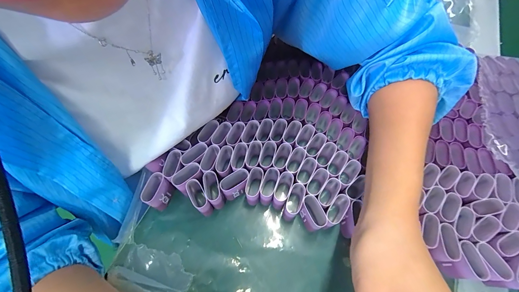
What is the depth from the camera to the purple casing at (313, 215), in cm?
26.1
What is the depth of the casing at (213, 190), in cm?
27.5
